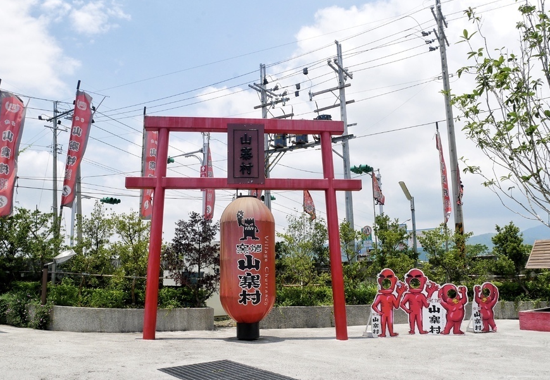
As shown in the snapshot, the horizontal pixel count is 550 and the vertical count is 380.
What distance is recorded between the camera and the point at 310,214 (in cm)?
2507

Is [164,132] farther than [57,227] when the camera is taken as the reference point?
No

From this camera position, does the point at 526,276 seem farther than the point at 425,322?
Yes

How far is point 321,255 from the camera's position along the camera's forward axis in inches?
986

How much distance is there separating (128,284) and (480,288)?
1114 cm

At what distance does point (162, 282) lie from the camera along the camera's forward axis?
16.4 meters

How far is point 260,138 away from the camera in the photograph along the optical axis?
1288cm

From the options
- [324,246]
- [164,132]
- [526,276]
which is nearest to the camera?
[164,132]

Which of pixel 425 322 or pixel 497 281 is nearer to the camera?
pixel 425 322

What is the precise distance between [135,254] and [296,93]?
48.2 feet

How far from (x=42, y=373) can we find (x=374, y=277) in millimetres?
15275

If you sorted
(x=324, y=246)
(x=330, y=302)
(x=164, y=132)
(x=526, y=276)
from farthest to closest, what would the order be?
1. (x=324, y=246)
2. (x=526, y=276)
3. (x=330, y=302)
4. (x=164, y=132)

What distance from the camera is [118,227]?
1631 centimetres

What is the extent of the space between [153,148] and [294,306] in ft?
27.9

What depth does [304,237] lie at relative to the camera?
956 inches

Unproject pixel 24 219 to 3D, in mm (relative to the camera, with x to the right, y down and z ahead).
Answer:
(-8794, 1018, 16785)

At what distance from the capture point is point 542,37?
5926 mm

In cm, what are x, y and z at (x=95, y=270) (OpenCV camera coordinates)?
(-660, 295, 1757)

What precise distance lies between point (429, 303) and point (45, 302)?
11458 millimetres

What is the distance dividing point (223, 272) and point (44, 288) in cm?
609

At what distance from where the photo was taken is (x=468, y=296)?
1942cm

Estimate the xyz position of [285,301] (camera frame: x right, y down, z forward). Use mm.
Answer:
(361, 3987, 17010)

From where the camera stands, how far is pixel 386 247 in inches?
792
